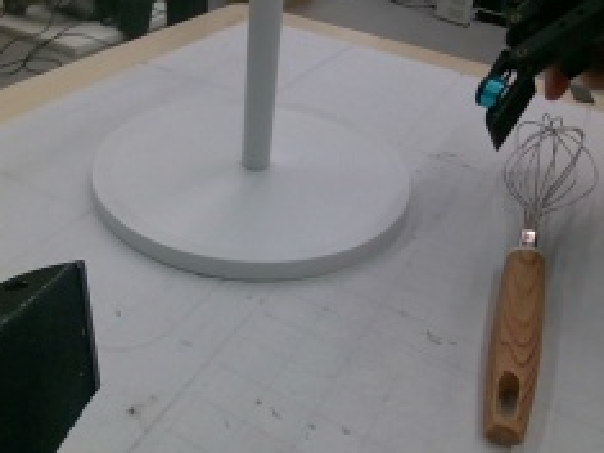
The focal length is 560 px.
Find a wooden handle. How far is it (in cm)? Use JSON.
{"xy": [520, 307], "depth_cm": 27.7}
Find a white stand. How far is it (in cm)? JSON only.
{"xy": [235, 209], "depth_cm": 33.4}
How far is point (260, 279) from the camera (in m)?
0.301
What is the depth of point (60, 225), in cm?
32.2
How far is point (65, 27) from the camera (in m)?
2.295
